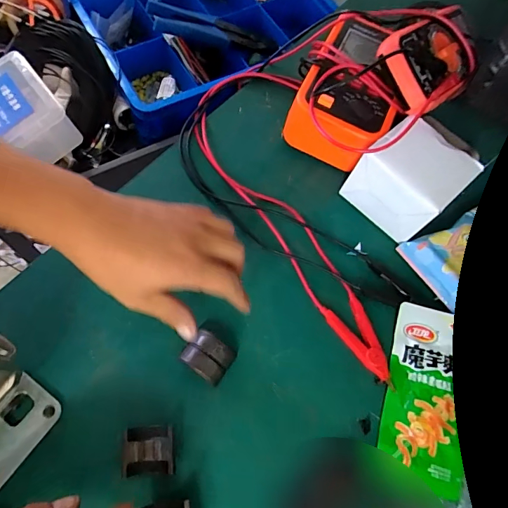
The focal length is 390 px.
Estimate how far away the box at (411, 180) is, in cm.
39.1
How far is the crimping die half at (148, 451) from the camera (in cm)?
31.4
